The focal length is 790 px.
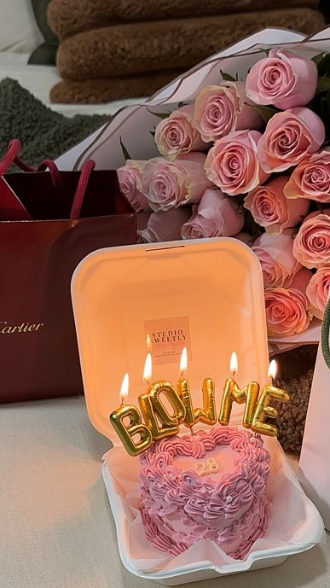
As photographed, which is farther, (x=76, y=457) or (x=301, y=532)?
(x=76, y=457)

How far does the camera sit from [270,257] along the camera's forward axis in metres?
0.95

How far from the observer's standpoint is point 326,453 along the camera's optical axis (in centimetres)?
81

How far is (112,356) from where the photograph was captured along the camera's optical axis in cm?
97

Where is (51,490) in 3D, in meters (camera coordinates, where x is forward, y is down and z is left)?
(0.95, 0.24, 0.14)

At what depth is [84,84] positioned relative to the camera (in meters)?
1.88

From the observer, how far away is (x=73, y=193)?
3.77ft

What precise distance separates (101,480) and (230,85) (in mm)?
502

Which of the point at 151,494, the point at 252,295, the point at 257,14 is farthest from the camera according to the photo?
the point at 257,14

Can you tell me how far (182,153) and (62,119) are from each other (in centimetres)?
61

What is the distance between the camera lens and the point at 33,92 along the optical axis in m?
1.95

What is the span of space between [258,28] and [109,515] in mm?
1367

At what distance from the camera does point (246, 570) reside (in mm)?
775

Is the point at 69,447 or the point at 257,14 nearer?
the point at 69,447

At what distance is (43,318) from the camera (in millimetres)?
1047

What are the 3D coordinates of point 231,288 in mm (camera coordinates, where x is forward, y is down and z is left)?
(986, -7, -83)

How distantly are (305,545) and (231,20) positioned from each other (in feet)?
4.75

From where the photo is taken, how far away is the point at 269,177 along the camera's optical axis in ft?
3.17

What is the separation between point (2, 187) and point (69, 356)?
0.24 meters

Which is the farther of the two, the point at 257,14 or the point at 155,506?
the point at 257,14

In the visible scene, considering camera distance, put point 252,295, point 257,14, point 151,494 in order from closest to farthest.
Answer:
point 151,494
point 252,295
point 257,14

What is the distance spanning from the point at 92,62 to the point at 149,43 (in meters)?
0.13

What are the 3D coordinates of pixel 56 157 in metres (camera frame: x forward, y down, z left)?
(1.44, -0.24, 0.19)
